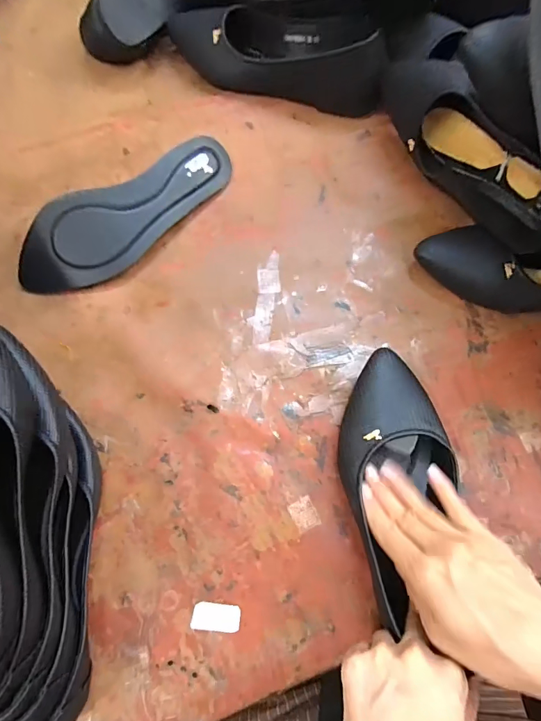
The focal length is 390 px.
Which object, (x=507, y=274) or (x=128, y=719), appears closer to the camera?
(x=128, y=719)

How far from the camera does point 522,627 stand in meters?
0.215

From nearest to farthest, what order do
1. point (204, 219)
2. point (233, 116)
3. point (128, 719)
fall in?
point (128, 719), point (204, 219), point (233, 116)

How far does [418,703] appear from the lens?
0.221m

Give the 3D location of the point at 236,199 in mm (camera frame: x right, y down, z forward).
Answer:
(-38, -174, 447)

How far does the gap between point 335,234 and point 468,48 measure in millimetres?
176

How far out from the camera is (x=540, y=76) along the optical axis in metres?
0.294

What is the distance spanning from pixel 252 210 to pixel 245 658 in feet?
1.417

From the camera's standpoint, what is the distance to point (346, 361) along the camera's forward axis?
394 millimetres

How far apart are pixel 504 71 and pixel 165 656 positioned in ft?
1.790

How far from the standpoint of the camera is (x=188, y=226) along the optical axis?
0.434 meters

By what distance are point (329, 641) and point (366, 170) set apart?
0.477 metres

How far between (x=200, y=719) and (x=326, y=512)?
0.624 ft

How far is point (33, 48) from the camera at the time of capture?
20.40 inches

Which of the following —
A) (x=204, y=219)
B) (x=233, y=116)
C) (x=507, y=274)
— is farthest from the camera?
(x=233, y=116)

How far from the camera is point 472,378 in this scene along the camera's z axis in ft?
1.271

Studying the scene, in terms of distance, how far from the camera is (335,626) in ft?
1.045

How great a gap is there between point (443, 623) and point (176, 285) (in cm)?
36.4

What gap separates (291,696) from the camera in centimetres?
34.7

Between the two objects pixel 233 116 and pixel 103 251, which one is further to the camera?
pixel 233 116

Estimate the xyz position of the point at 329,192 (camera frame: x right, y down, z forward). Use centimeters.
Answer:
(6.5, -18.5, 45.5)

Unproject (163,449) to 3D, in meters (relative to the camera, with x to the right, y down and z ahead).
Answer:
(-0.101, 0.083, 0.361)

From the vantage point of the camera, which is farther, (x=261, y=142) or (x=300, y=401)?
(x=261, y=142)
